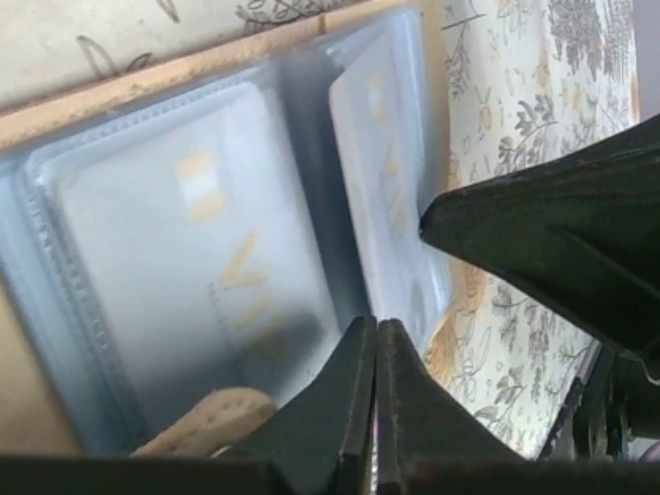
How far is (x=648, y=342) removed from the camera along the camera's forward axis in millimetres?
200

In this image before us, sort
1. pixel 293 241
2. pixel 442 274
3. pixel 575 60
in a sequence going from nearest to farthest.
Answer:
pixel 293 241, pixel 442 274, pixel 575 60

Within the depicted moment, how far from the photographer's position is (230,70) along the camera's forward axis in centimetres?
13.6

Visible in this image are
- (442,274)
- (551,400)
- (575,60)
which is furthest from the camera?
(575,60)

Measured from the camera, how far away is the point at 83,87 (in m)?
0.112

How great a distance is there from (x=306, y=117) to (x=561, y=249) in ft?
0.294

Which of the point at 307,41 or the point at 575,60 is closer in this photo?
the point at 307,41

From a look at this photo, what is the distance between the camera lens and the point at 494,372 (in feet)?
0.895

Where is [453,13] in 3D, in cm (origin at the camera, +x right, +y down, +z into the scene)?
(4.5, -8.4, 24.0)

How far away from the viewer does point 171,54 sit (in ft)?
0.420

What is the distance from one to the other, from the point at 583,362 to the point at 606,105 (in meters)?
0.198

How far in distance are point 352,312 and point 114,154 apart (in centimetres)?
7.7

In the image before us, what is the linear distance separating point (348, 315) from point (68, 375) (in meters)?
0.077

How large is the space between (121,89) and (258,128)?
2.8 cm

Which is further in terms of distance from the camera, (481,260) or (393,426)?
(481,260)

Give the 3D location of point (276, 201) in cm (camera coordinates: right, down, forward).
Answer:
(-1.0, -0.9, 13.8)

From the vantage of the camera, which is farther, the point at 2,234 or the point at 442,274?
the point at 442,274

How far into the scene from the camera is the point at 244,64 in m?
0.140

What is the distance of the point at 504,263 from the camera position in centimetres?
20.0

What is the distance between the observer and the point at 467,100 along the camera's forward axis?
0.823 ft

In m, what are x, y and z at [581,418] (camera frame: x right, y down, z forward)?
(0.144, 0.097, 0.375)

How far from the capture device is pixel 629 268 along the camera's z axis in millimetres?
193
